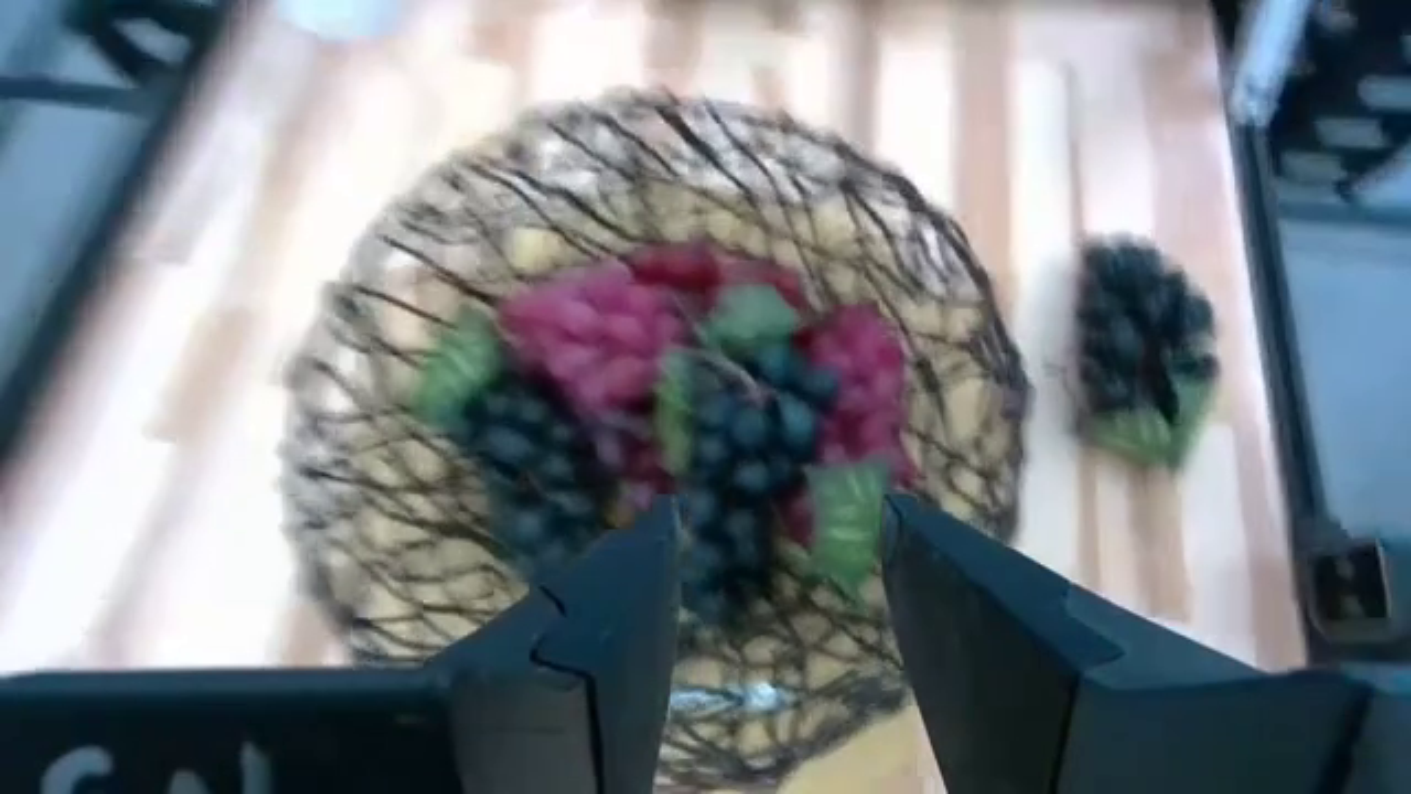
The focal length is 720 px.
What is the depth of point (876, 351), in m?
0.342
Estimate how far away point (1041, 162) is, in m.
0.467
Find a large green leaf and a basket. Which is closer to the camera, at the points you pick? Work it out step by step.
Large green leaf: pixel (464, 367), depth: about 34.3 cm
Basket: pixel (633, 168), depth: about 38.5 cm
Depths: 34.3 < 38.5
Closer to the camera: large green leaf
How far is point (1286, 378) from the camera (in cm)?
40.4
